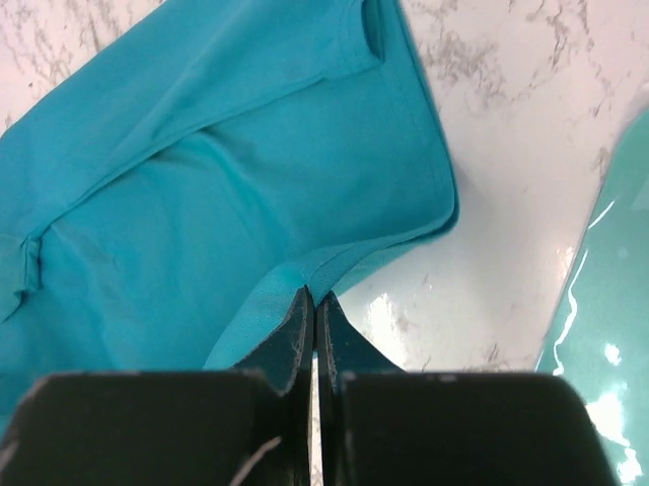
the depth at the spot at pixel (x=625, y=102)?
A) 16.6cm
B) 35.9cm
A) 16.6cm
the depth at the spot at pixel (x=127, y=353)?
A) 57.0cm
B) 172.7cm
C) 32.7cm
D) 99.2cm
C) 32.7cm
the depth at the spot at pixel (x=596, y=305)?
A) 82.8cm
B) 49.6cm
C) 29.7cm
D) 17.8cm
D) 17.8cm
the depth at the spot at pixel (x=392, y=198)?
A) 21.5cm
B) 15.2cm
A) 21.5cm
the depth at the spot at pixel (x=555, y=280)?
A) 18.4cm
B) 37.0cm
A) 18.4cm
